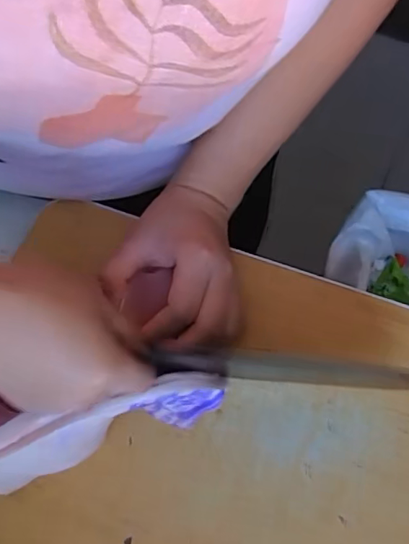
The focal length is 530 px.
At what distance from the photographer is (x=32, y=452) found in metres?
0.314

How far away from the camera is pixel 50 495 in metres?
0.338

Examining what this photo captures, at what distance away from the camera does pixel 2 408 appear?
12.75 inches

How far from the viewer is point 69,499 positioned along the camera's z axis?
338 mm

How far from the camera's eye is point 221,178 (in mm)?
379

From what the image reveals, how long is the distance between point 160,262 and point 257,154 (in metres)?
0.106

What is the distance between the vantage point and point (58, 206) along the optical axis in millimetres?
434

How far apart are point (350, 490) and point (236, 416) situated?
8.9 centimetres

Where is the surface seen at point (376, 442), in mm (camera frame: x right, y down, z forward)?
(116, 116, 346)

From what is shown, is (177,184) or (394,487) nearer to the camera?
(394,487)

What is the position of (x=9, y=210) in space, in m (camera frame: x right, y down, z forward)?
(-0.163, -0.049, 0.456)

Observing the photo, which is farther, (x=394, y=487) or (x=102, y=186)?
(x=102, y=186)

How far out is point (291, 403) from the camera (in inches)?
14.29

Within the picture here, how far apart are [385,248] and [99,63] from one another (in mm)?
396

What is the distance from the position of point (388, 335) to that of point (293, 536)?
15.6cm

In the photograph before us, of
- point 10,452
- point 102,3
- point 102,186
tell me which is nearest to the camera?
point 102,3

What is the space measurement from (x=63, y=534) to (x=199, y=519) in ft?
0.285

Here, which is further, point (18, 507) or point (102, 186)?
point (102, 186)

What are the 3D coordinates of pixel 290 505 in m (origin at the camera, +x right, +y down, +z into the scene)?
(0.055, 0.152, 0.329)

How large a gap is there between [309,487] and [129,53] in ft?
0.897

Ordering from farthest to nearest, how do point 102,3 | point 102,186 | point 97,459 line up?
point 102,186
point 97,459
point 102,3

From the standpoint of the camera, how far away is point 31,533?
326mm

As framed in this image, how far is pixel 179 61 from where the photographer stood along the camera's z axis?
0.203 m
